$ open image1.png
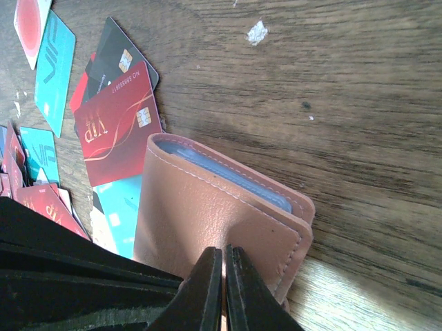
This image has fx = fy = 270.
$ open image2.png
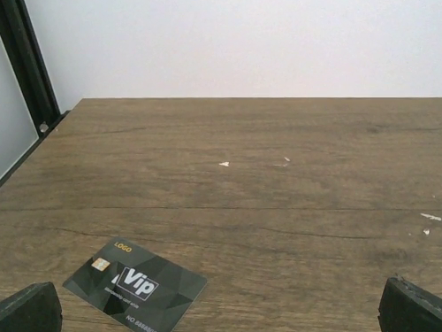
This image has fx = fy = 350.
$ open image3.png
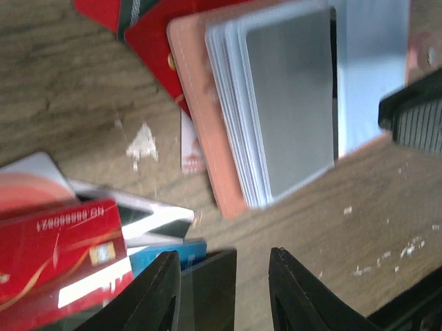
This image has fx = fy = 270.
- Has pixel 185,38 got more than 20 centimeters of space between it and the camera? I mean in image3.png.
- no
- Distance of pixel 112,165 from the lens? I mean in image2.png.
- Roughly 35.6 centimeters from the viewpoint.
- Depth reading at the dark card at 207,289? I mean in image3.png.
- The camera is 17.3 centimeters from the dark card at 207,289.
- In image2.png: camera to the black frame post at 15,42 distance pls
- Looks like 42.8 centimeters.
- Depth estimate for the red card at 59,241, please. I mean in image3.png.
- Approximately 11.9 centimeters.
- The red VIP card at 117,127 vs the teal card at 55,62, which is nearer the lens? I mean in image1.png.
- The red VIP card is closer.
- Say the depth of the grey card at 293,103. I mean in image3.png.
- Looks like 13.4 centimeters.
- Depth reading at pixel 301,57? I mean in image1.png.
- The camera is 8.6 centimeters from pixel 301,57.
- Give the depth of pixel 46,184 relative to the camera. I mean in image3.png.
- It's roughly 11.5 centimeters from the lens.
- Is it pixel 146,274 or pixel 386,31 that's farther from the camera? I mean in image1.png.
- pixel 146,274
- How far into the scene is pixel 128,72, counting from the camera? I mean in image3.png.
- Its depth is about 11.6 centimeters.
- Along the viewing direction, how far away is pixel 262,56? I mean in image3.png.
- Depth: 11.6 centimeters.
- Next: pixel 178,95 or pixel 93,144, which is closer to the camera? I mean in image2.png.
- Pixel 93,144 is closest.
